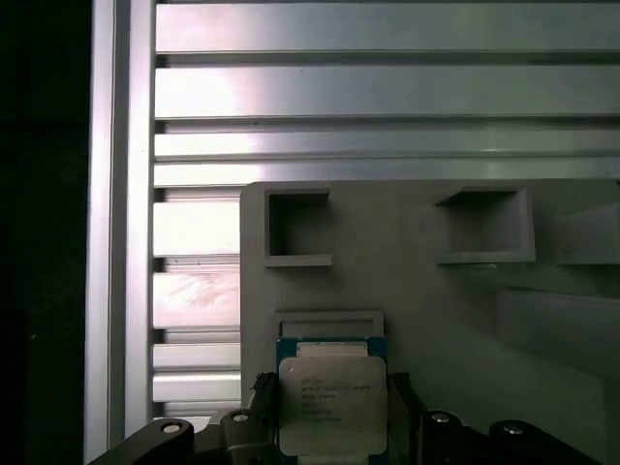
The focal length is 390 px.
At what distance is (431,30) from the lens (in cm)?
22.8

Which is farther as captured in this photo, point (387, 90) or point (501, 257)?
point (387, 90)

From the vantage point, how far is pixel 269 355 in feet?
0.678

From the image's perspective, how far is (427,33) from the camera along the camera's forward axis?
22.8 centimetres

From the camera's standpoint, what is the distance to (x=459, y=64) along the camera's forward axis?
228mm

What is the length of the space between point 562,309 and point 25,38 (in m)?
1.403

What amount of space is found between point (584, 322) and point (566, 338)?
1.5 centimetres

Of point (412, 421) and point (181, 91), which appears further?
point (181, 91)

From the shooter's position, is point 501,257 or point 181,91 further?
point 181,91

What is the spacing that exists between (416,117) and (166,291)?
176 millimetres

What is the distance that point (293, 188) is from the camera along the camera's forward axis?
176 mm

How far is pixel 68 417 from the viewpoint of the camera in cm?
102.3

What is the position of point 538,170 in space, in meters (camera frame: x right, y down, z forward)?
(0.135, -0.040, 0.225)

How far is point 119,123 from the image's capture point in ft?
0.725

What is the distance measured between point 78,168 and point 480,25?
43.72 inches

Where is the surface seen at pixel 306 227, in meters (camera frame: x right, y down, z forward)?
(-0.001, -0.006, 0.214)

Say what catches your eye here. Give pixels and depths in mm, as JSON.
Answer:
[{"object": "cpu", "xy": [333, 411], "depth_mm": 149}]

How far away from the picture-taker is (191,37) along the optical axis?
0.226 metres
